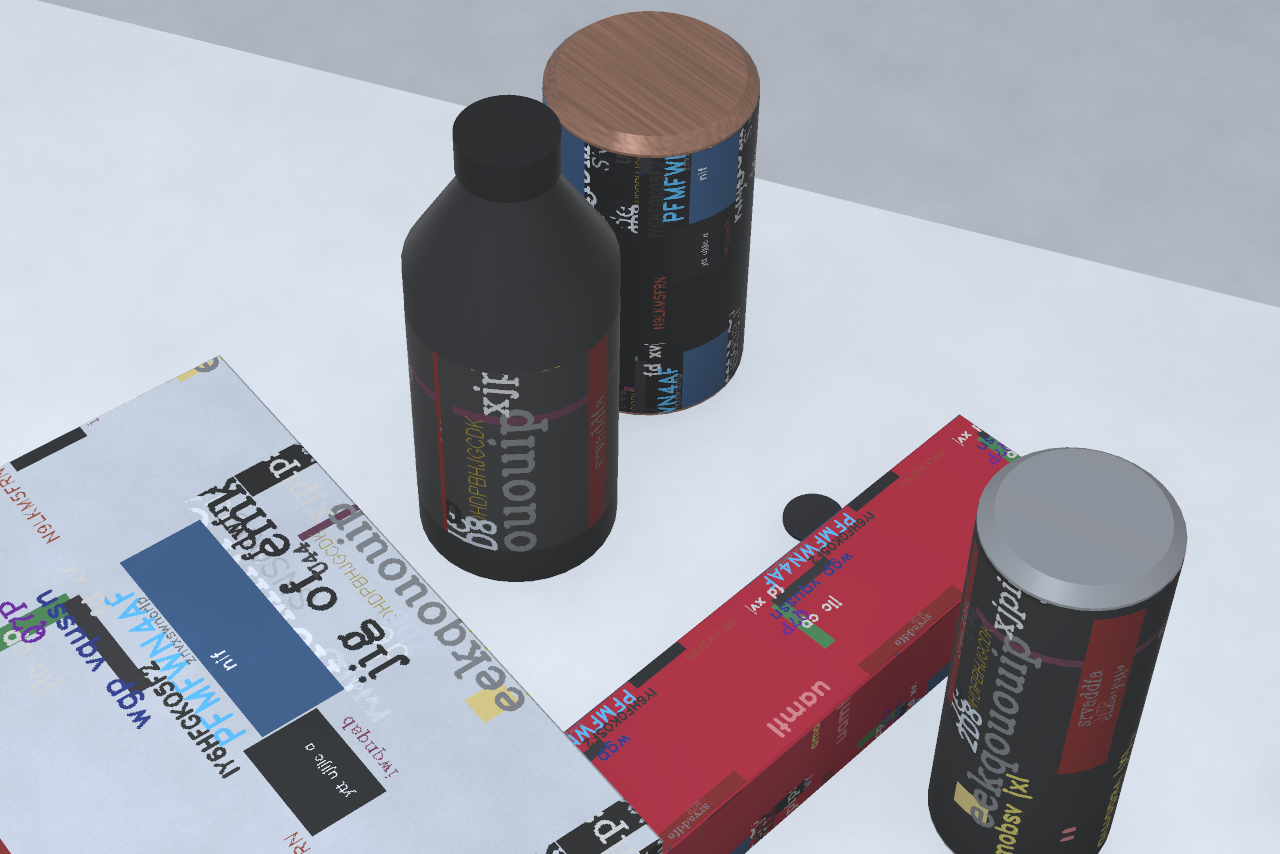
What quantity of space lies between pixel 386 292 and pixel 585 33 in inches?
5.52

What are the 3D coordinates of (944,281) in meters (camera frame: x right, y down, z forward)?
(0.106, -0.050, 0.895)

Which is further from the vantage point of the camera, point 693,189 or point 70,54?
point 70,54

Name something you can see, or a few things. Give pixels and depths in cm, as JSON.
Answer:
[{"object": "can", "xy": [1053, 652], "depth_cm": 64.9}, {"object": "coin", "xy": [808, 514], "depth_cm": 82.0}]

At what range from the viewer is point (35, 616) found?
2.348 ft

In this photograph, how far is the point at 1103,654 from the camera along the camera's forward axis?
649 mm

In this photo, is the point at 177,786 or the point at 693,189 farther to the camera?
the point at 693,189

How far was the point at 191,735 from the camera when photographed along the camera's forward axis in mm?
690

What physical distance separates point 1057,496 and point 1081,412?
206mm

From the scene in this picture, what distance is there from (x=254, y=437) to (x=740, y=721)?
16.7cm

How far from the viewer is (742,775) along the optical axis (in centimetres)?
71.0

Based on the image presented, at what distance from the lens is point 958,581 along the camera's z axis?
75.7cm

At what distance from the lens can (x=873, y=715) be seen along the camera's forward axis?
2.468ft

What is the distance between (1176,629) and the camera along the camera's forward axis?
0.795 meters

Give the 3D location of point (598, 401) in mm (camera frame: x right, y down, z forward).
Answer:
(-12, -8, 760)

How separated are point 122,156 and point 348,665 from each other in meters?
0.298

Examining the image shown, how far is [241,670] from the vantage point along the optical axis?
70.4 centimetres

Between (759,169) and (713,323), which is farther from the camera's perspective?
(759,169)
